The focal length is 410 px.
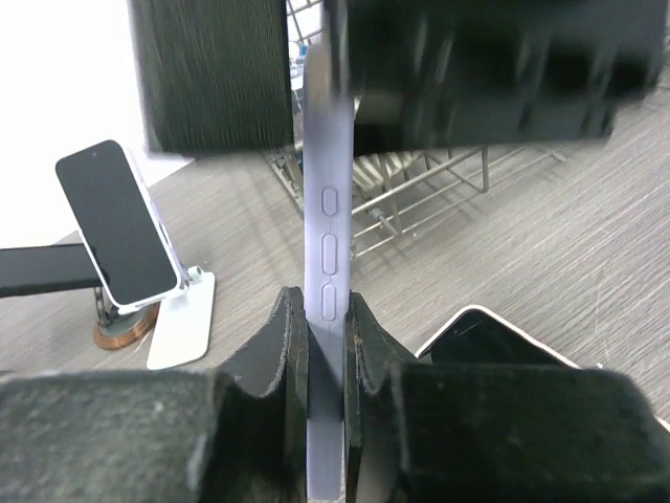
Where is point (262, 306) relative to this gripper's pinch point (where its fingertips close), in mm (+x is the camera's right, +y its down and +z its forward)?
(-70, 34, 262)

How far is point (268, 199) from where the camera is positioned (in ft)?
1.752

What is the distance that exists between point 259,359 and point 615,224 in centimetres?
35.6

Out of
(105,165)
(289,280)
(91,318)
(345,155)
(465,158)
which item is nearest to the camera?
(345,155)

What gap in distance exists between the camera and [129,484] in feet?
0.094

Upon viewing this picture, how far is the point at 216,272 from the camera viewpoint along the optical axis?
47.1cm

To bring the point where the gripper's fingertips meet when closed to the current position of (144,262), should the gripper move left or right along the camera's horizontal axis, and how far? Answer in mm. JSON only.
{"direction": "left", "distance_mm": 173}

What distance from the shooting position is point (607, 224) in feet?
1.116

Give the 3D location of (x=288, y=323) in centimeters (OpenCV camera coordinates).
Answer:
(-1.3, 1.9, 11.1)

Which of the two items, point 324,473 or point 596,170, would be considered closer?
point 324,473

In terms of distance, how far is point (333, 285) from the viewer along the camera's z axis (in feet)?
0.355

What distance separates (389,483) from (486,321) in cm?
27.3

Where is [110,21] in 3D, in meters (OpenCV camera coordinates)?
(-0.312, -0.321, 0.562)

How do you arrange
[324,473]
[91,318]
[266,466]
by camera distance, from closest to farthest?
[266,466], [324,473], [91,318]

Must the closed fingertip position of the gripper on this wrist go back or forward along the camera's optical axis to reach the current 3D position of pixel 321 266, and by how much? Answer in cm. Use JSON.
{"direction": "back", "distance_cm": 4.3}

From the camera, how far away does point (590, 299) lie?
303 mm

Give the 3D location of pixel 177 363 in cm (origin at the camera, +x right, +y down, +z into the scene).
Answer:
(-15.1, 10.4, 39.0)

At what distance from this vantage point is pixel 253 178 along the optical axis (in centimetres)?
58.1

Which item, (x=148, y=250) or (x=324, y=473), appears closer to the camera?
(x=324, y=473)

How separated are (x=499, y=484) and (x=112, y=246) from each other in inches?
16.16

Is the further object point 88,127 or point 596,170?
point 88,127

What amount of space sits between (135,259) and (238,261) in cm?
11.9

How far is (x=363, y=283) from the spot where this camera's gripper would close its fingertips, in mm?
240

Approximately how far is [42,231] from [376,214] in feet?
1.989

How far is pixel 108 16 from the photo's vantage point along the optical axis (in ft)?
1.833

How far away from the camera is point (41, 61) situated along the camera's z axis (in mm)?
556

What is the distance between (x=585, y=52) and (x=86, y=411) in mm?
90
